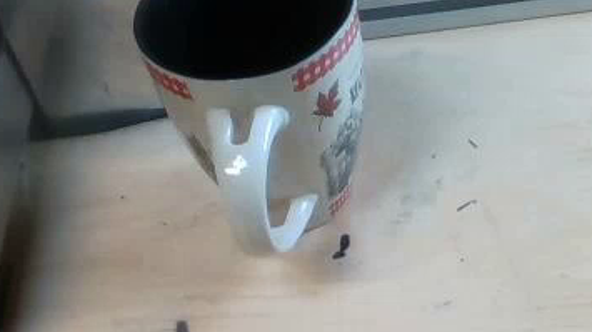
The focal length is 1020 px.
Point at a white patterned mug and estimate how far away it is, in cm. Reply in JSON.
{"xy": [257, 80], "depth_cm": 34.9}
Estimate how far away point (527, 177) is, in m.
0.444
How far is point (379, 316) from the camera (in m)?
0.401
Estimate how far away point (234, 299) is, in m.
0.414
